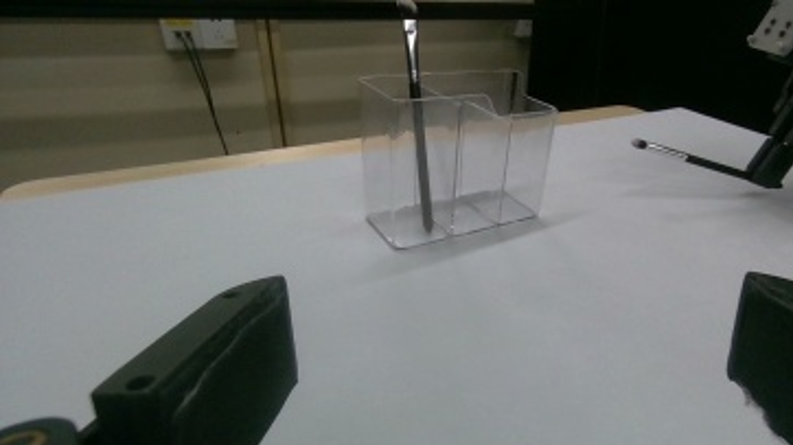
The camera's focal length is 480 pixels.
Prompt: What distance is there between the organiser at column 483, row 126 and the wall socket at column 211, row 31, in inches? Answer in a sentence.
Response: Measured in 3D, the distance from the organiser at column 483, row 126 to the wall socket at column 211, row 31 is 49.2 inches.

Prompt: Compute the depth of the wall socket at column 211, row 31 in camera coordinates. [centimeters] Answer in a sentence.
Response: The range from the camera to the wall socket at column 211, row 31 is 122.4 centimeters.

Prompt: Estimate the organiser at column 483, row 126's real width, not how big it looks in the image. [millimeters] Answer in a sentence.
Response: The width of the organiser at column 483, row 126 is 131 millimeters.

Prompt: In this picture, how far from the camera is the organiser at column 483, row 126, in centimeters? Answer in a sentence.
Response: In camera coordinates, the organiser at column 483, row 126 has a depth of 30.3 centimeters.

